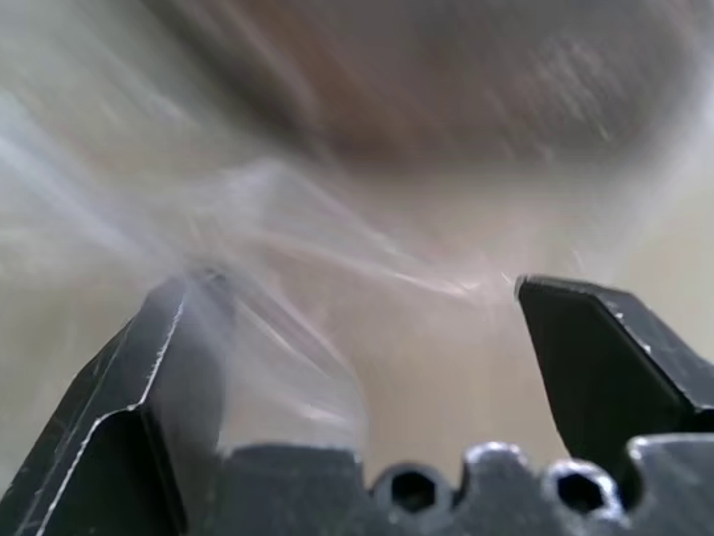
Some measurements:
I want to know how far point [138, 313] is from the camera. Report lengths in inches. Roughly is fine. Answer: Roughly 3 inches.
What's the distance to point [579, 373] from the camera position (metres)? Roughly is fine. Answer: Its depth is about 0.08 metres.
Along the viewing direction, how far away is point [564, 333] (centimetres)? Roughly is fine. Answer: 9 centimetres from the camera.
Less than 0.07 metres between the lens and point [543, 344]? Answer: no
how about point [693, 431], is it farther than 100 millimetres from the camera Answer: no
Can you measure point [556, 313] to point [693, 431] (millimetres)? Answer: Looks like 31 millimetres.
